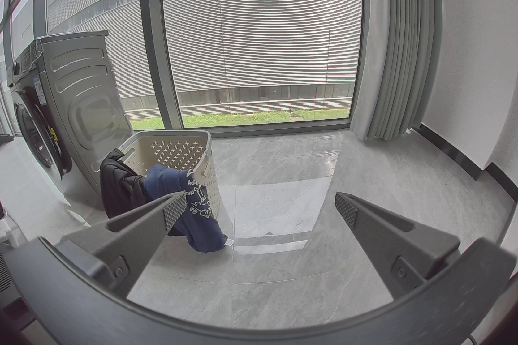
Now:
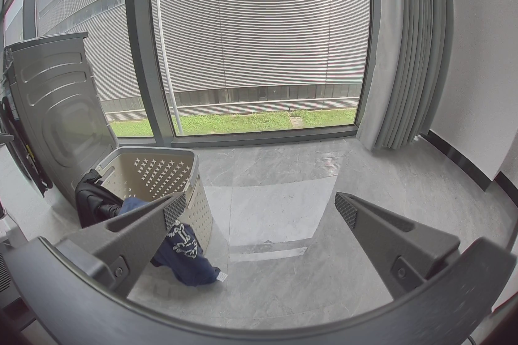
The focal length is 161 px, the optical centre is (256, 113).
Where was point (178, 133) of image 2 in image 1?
[185, 127]
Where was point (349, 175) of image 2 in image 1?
[342, 161]
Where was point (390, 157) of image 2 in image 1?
[382, 147]
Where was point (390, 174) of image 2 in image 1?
[381, 161]
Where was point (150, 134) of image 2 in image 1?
[161, 127]
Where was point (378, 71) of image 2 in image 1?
[368, 67]
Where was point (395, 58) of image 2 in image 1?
[383, 55]
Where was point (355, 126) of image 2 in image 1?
[349, 119]
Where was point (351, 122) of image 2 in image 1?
[346, 116]
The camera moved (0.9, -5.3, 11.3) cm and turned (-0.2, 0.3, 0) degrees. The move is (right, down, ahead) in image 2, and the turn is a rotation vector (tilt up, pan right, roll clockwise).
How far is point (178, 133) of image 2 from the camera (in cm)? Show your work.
Same point in image 1: (185, 127)
Lens distortion: small
Without the rotation = (185, 127) rotated by (0.2, -0.3, 0) degrees = (184, 126)
Parallax in y = 126 - 133 = -7 px, too small to triangulate
Estimated depth: about 114.4 cm
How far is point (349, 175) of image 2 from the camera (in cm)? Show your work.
Same point in image 1: (342, 161)
Lens distortion: too large to triangulate
Estimated depth: about 79.7 cm
